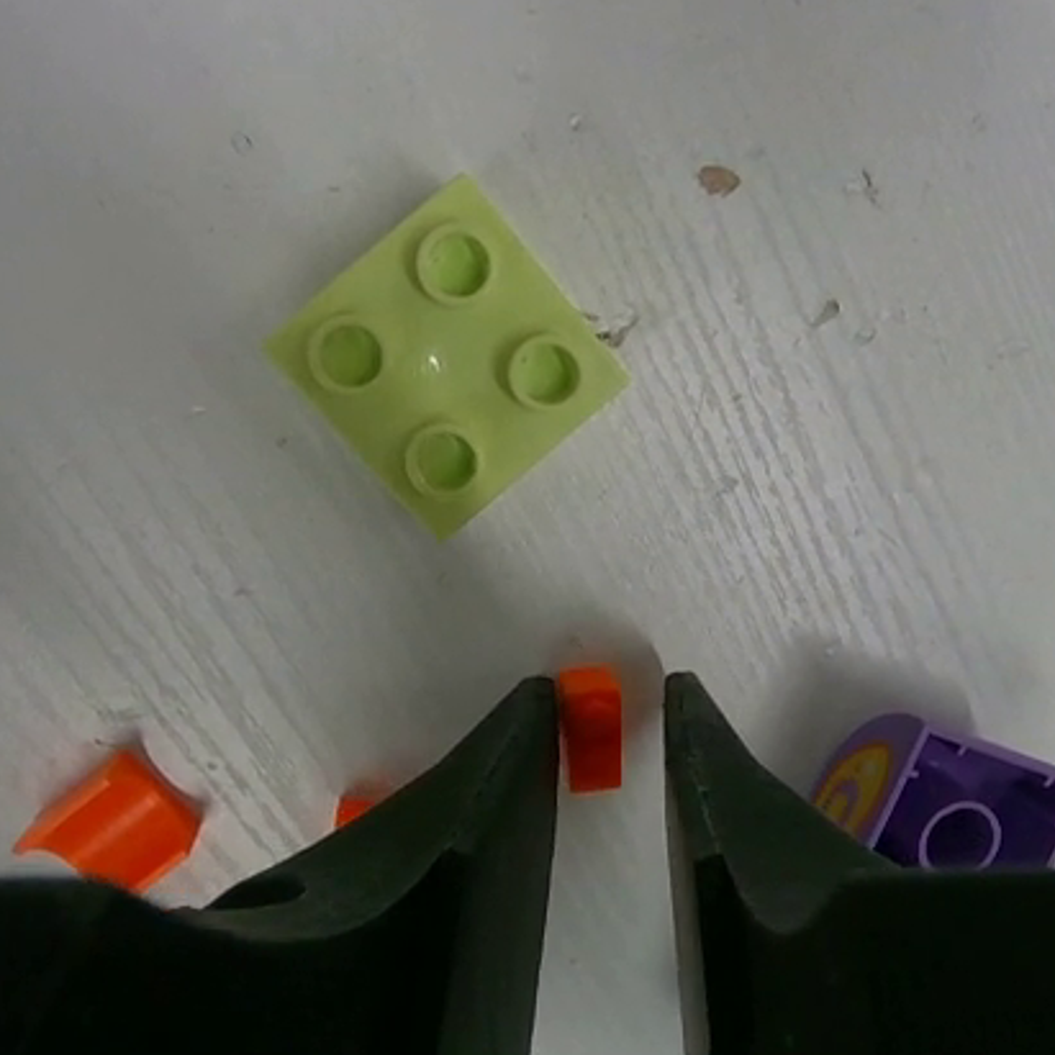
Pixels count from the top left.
[request] For an arm entering from the right edge of the camera's view, which of the purple brick near (x=976, y=804) or the green brick near (x=442, y=358) is first in line?
[reply] the purple brick
[request] Does moving the purple brick near (x=976, y=804) leftward, as the camera sees it, eat into the gap between it and the green brick near (x=442, y=358)?
[reply] yes
